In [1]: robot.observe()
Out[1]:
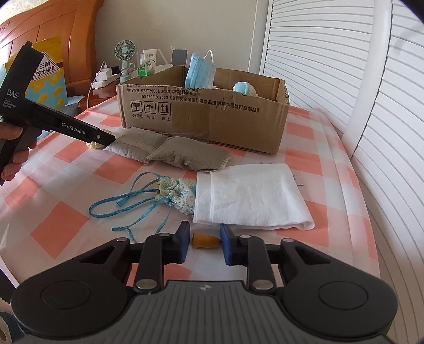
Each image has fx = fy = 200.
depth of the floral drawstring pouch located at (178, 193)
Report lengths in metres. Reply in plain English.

0.180 metres.

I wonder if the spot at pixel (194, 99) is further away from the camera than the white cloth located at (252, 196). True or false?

true

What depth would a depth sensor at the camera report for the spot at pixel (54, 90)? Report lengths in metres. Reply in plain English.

Around 0.539 metres.

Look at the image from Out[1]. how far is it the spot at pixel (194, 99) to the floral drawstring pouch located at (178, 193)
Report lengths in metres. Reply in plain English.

They're about 0.132 metres apart.

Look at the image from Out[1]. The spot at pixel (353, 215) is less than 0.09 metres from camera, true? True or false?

false

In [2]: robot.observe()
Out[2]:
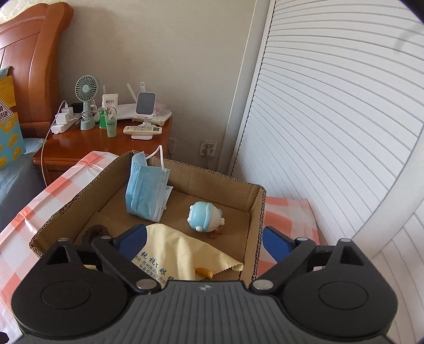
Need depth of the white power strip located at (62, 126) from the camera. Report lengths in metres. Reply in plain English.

The white power strip located at (62, 126) sits about 0.591 metres away.

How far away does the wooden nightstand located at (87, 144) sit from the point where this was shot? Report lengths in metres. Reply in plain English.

Close to 0.566 metres.

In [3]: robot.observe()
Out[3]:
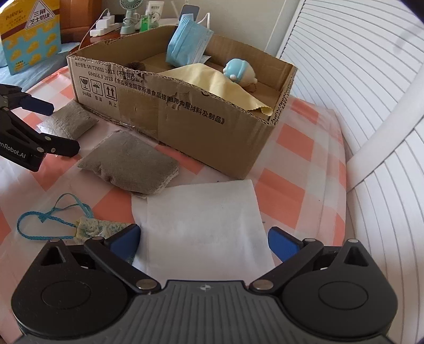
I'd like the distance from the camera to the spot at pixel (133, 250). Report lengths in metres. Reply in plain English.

That's 0.122 metres.

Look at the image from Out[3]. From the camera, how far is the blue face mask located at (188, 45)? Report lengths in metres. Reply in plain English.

0.261 metres from the camera.

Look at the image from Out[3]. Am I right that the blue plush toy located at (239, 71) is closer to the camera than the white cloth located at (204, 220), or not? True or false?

false

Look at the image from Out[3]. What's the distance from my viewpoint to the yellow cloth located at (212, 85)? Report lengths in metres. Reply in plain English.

Estimated at 0.233 metres.

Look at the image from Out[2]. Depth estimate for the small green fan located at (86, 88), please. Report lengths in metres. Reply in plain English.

0.567 metres.

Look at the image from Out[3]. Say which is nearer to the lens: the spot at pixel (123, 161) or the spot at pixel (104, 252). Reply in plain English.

The spot at pixel (104, 252).

